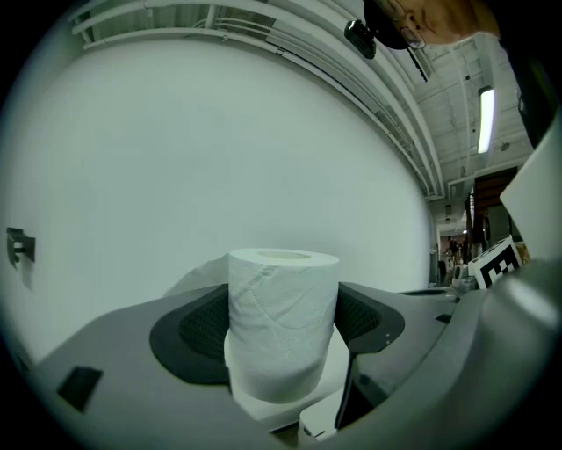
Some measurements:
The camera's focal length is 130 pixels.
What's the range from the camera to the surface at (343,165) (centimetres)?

68.1 centimetres

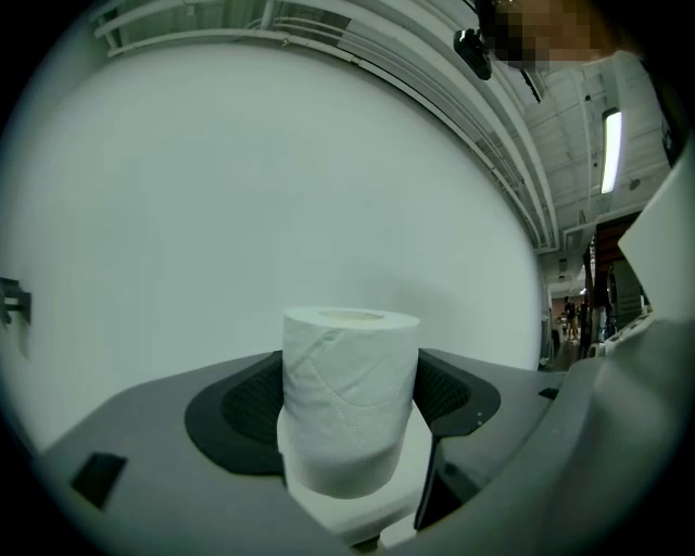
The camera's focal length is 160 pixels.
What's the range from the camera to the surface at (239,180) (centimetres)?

28.9 centimetres

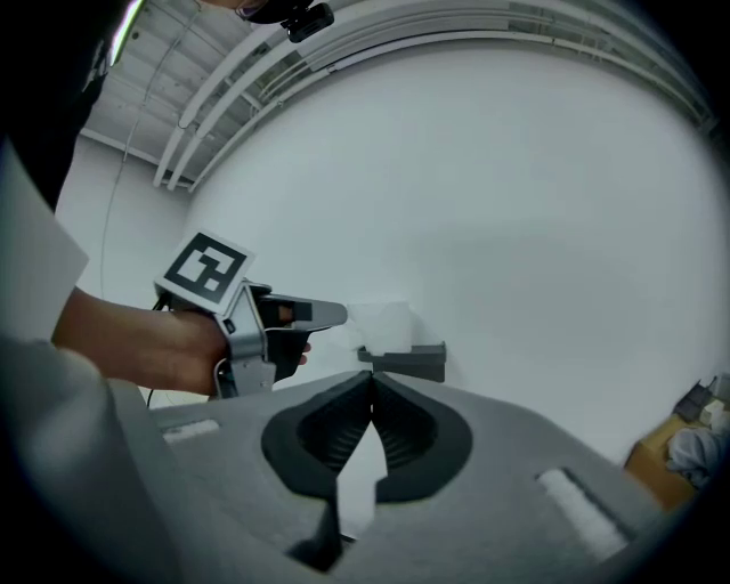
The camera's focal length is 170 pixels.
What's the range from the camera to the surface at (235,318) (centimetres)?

11.1 centimetres

